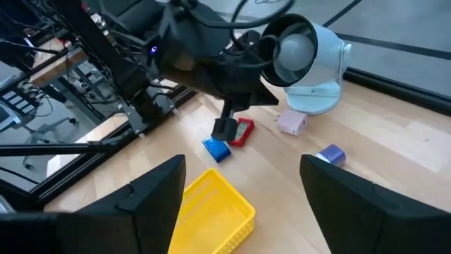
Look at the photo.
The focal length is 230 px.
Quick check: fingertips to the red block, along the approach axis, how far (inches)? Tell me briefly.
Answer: 13.3 inches more.
